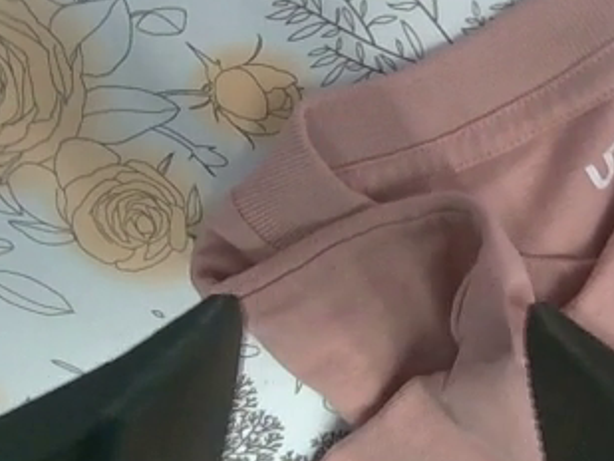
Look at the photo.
How far does point [467, 378] lie from the point of view of this shot? Round it. Don't use digits. Seventeen centimetres.
Depth of point [301, 239] from the viewer? Round it. Don't use digits. Seventeen centimetres.
Estimate the distance from the camera to point [305, 183]. Round it. Don't use digits. Seventeen centimetres.
Given 38 centimetres, is point [138, 104] nearer the camera than that? (yes/no) Yes.
